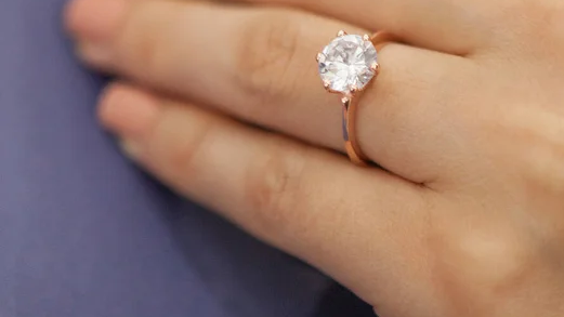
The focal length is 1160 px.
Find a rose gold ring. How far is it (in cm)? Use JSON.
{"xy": [351, 78], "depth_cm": 16.2}
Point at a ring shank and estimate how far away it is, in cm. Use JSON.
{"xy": [353, 109], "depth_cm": 16.4}
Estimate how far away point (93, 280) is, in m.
0.171
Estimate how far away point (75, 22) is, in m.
0.192
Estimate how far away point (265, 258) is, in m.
0.177
